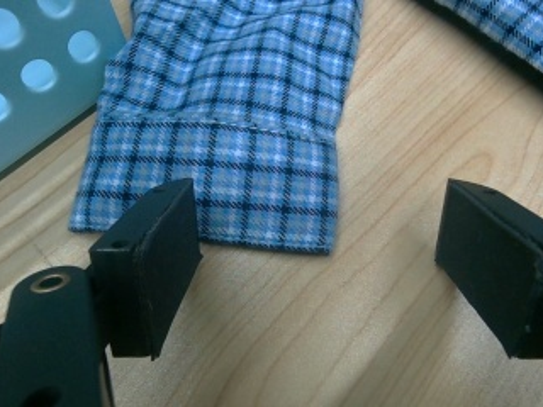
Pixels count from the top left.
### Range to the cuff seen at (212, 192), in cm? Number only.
10.5

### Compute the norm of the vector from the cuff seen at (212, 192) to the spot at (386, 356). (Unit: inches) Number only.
2.5

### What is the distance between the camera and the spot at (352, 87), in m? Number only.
0.130

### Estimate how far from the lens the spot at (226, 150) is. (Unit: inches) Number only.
4.2

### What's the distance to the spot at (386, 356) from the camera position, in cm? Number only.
9.2

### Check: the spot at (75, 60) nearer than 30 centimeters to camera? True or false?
true

